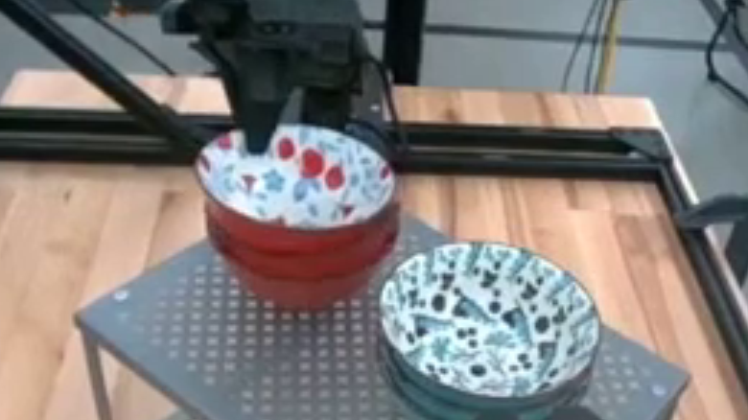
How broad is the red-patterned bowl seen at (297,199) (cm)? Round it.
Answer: 12 centimetres
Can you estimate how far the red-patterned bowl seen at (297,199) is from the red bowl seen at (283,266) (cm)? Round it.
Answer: 5 centimetres
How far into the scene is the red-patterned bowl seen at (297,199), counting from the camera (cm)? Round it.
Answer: 57 centimetres
